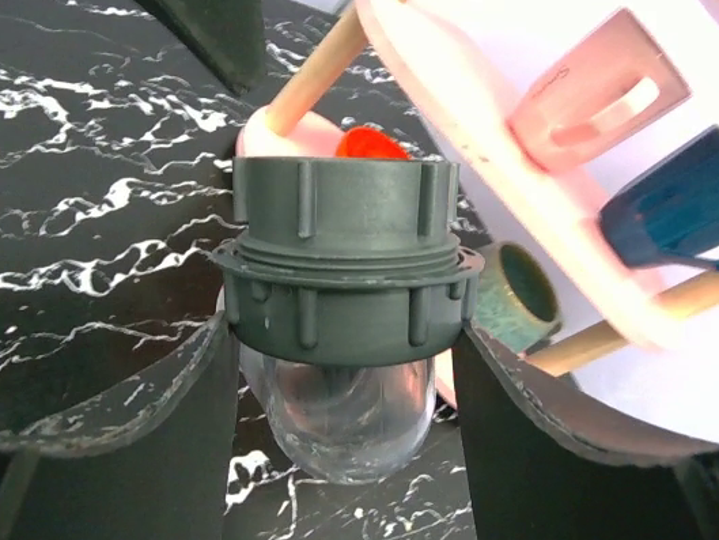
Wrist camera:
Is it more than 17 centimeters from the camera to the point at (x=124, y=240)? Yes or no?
yes
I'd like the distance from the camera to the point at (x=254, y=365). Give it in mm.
I'd say 141 millimeters.
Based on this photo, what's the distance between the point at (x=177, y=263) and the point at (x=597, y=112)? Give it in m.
Around 0.318 meters.
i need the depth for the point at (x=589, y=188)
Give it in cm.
It's 49.0 centimeters away.
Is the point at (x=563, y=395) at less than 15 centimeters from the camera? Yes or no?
yes
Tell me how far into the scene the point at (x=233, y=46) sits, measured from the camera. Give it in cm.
The depth is 16.0 centimeters.
